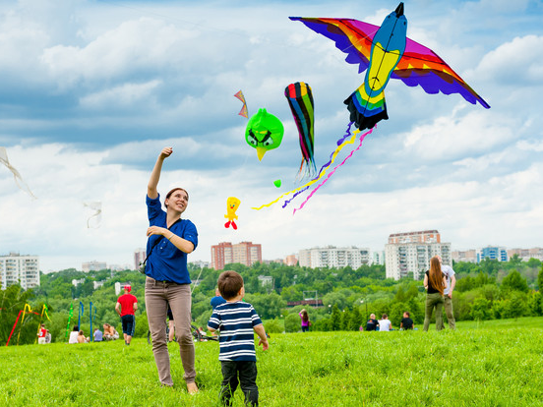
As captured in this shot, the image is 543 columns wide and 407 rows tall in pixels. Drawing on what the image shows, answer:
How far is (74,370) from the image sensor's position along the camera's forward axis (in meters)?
7.76

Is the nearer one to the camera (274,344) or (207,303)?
(274,344)

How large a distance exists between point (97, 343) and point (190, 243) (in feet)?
29.2

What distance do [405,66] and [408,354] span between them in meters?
4.02

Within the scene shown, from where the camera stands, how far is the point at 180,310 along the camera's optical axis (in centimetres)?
596

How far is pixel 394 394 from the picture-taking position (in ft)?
18.1

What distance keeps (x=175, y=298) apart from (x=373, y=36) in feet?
13.5

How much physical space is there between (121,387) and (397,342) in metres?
4.36

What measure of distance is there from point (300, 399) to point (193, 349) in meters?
1.28

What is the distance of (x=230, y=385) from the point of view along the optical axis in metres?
5.36

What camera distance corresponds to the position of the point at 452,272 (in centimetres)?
1221

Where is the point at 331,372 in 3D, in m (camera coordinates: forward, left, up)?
(6.75, -0.70, -1.98)

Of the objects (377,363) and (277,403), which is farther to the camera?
(377,363)

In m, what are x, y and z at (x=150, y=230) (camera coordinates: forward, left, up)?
(5.75, 1.21, -0.27)

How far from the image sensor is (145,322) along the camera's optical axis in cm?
7114

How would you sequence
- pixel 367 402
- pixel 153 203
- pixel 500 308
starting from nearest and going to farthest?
pixel 367 402 < pixel 153 203 < pixel 500 308

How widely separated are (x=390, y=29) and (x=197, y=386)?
461 centimetres

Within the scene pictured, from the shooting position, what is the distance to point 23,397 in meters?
6.24

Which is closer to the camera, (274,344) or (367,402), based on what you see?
(367,402)

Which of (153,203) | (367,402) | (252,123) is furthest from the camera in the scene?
(252,123)

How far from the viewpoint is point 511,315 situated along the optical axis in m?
64.7

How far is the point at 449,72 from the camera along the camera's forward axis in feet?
27.0

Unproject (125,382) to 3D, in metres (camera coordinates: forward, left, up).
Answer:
(6.70, 1.71, -2.10)
